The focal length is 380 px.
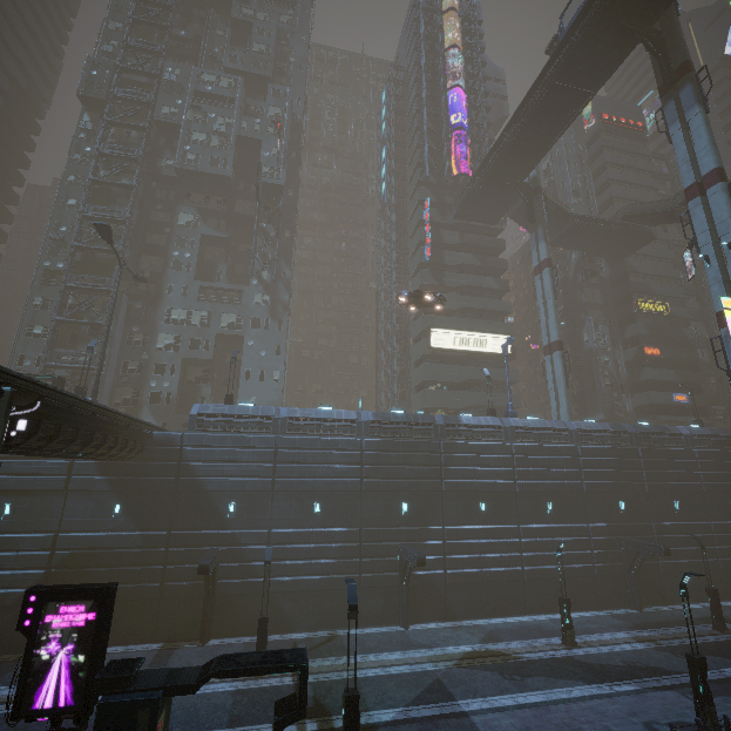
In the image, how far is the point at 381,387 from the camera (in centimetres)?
5134

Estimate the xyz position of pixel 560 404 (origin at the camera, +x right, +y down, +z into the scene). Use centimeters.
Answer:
(1839, 368, 3532)

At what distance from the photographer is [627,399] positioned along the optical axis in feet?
159

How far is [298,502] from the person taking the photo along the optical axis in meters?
25.1

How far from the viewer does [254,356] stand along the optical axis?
41258 mm

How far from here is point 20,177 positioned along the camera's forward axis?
171 ft

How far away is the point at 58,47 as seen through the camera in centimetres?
5799

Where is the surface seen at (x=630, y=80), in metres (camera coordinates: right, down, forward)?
(56.34, -60.50, 79.99)

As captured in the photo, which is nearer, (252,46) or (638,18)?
(638,18)

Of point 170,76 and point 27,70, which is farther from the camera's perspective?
point 27,70

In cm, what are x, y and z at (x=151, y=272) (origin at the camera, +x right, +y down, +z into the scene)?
(-2340, -1013, 4136)

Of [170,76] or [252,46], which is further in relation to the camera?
[252,46]

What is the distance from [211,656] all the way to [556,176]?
2681 inches

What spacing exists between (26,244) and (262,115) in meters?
52.8

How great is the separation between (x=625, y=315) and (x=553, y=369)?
72.2 ft

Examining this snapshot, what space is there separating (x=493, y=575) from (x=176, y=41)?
71307mm

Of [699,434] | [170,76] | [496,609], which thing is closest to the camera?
[496,609]

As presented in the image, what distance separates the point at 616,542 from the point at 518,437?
10.8 metres

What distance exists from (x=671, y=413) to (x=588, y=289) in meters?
18.4

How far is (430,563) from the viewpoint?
84.1ft

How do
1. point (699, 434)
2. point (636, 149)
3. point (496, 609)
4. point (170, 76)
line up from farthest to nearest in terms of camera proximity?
point (636, 149), point (170, 76), point (699, 434), point (496, 609)

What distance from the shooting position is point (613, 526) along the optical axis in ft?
96.2

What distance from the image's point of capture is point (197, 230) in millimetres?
43794
